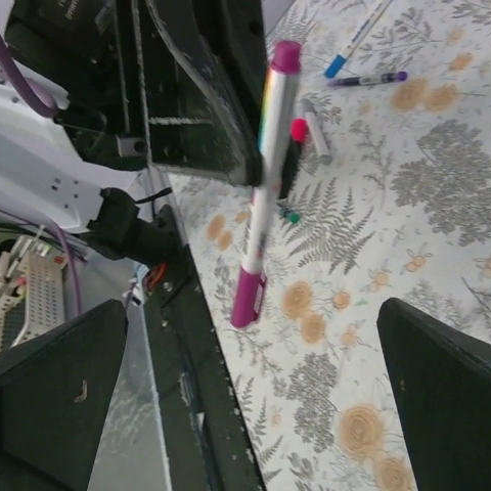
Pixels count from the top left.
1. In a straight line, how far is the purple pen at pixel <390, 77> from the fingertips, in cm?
40.8 centimetres.
